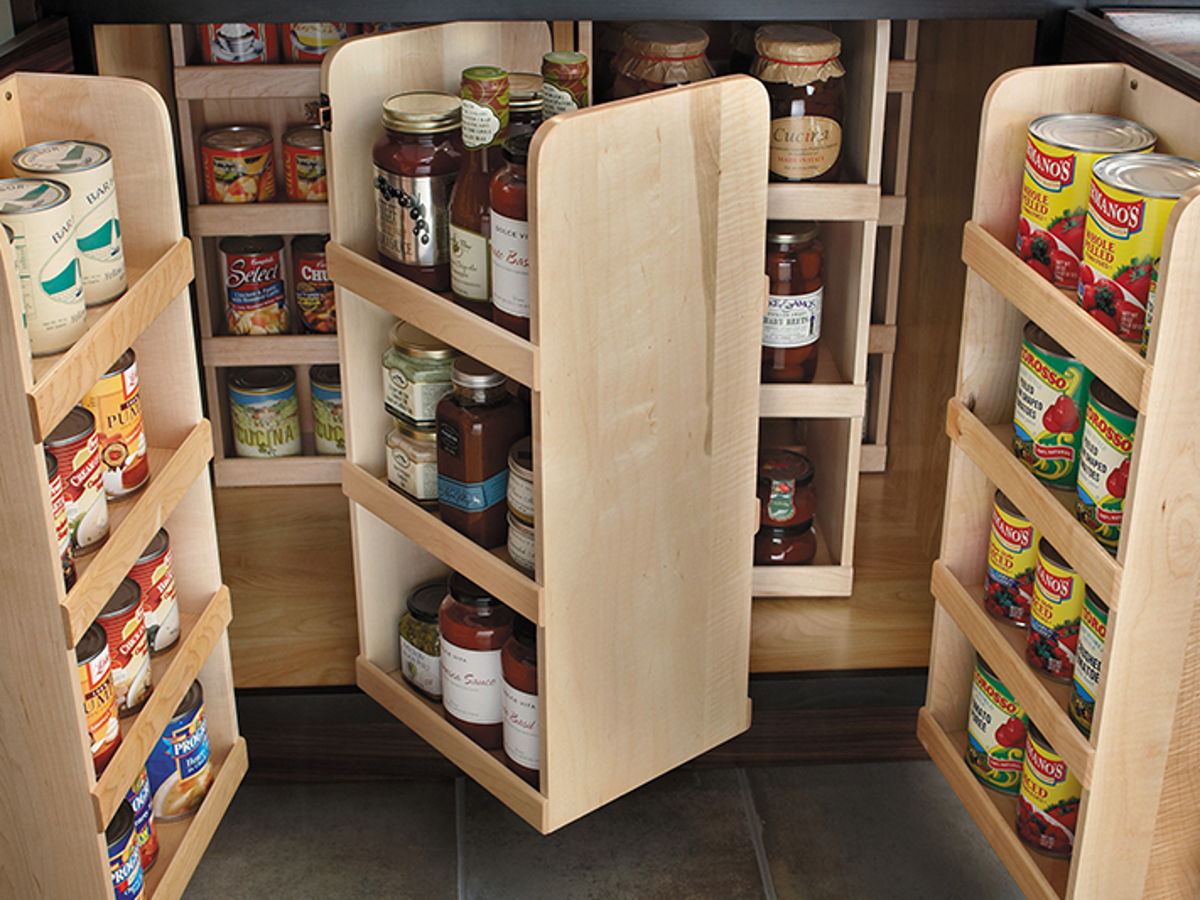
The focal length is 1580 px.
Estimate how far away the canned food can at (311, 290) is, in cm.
191.1
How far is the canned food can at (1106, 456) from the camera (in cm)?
138.0
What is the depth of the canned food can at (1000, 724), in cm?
167.8
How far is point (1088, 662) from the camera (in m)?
1.441
